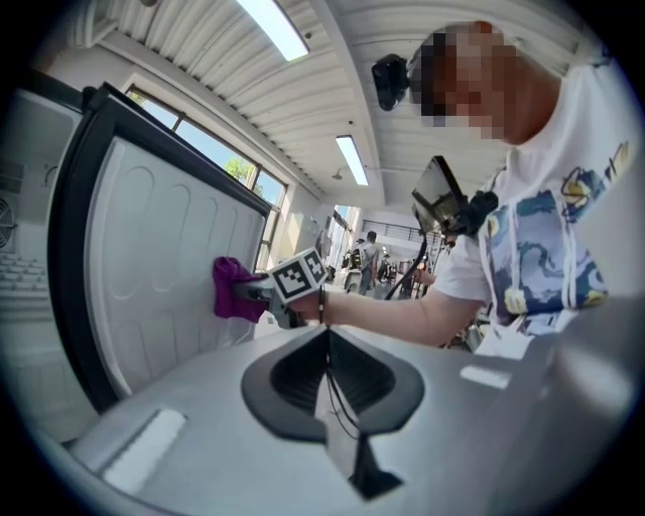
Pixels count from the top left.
Q1. what depth is pixel (333, 153) at
1) 3.9 metres
2) 2.2 metres
A1. 2

Q2. Which is closer to the camera if you compare pixel (339, 129) and pixel (270, 297)?
1) pixel (339, 129)
2) pixel (270, 297)
A2. 2

Q3. Pixel (384, 118) — depth?
1) 1.3 metres
2) 0.6 metres
3) 1.9 metres
4) 0.8 metres
A3. 1

Q4. Quick sanity check: pixel (360, 313) more than 0.4 metres out from the camera?
1) No
2) Yes
A4. 1

Q5. Need depth of pixel (314, 221) from the camera.
1) 3.2 metres
2) 1.7 metres
3) 6.0 metres
4) 0.9 metres
A5. 1

Q6. How far back from the lens is pixel (266, 146)?
1) 2.1 metres
2) 1.1 metres
A6. 1

Q7. Judging from the image, how far is pixel (360, 313) from pixel (384, 118)?
1) 1.1 metres
2) 1.9 metres
3) 0.6 metres
A7. 2

